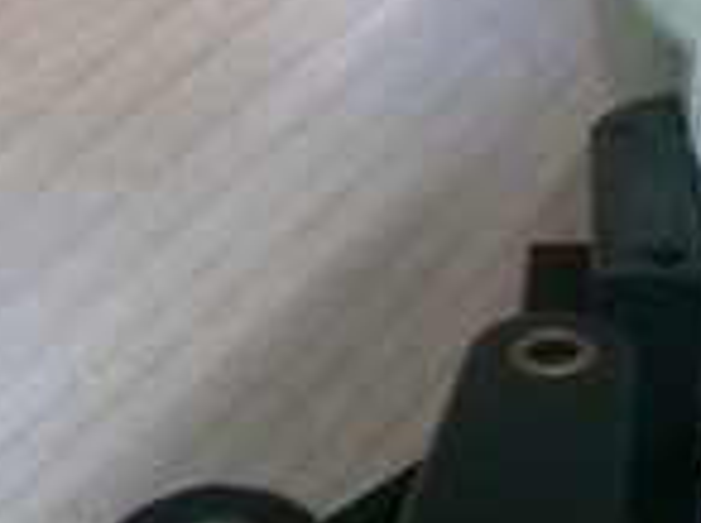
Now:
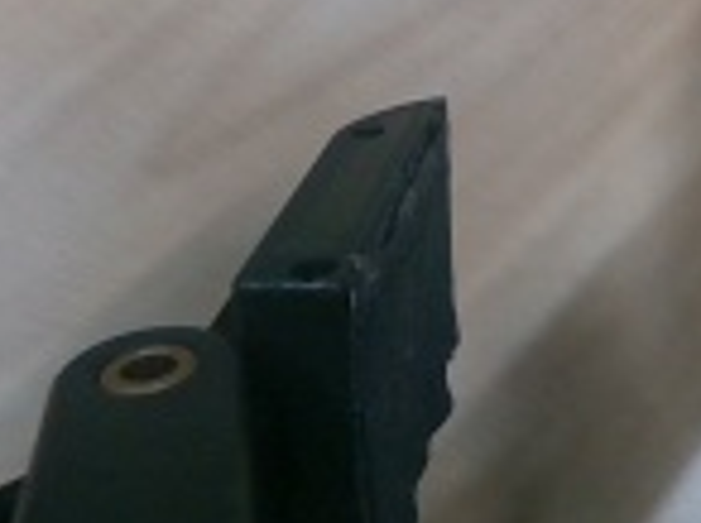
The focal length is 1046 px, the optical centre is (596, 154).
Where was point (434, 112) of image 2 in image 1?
on the gripper
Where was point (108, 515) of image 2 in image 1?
on the gripper
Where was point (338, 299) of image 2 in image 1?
on the gripper
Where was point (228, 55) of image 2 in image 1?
out of view
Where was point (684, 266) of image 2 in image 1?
out of view
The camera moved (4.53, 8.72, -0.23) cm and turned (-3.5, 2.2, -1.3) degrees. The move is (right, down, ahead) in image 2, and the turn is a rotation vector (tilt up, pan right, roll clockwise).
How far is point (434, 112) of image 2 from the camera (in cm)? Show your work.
In image 1: it moves with the camera, so can't triangulate
Estimated depth ≈ 10.0 cm
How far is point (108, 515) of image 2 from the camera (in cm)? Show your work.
In image 1: it moves with the camera, so can't triangulate
Estimated depth ≈ 5.6 cm
